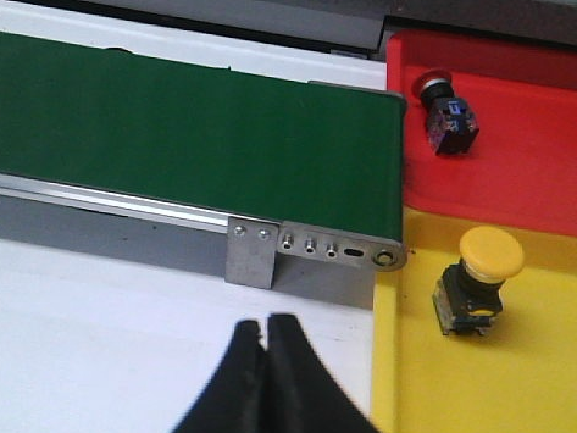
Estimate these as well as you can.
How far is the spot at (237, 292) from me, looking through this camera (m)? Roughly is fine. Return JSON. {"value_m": 0.42}
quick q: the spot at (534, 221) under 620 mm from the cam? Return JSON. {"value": true}
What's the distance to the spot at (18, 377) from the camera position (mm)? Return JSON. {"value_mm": 365}
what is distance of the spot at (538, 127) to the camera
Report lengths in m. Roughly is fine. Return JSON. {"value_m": 0.57}
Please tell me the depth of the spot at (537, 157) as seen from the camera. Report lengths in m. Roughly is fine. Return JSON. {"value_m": 0.54}
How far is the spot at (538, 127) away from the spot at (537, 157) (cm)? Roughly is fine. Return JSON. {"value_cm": 5}
